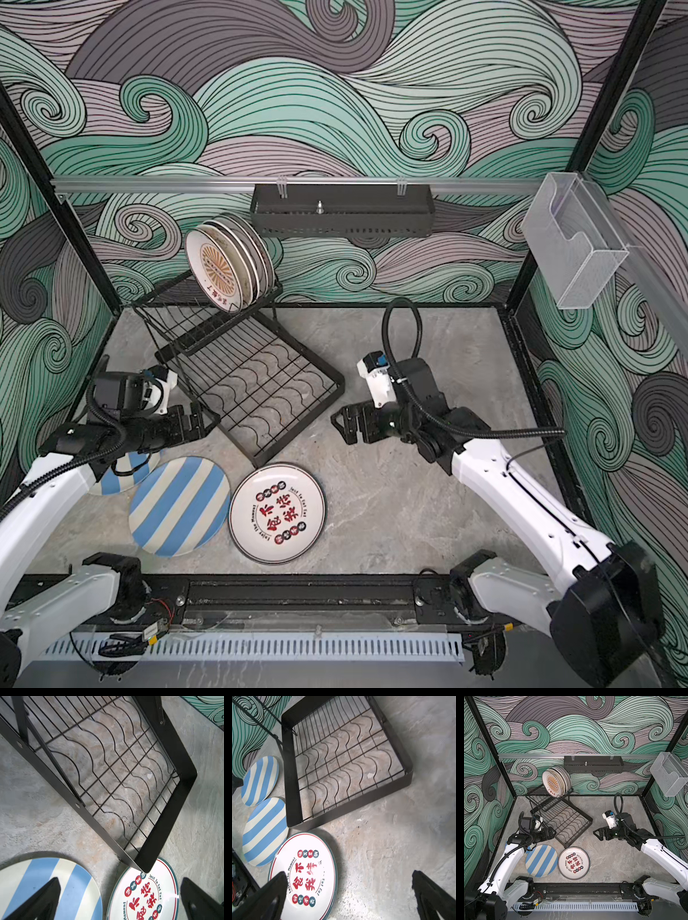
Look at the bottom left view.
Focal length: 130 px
How far away along the pointing direction is the rack at pixel <168, 820> from the gripper fingertips, in cm? -> Estimated 17.0 cm.
How far do I shift left or right to line up with the rack at pixel <168, 820>, in cm? -> Maybe 10.4 cm right.
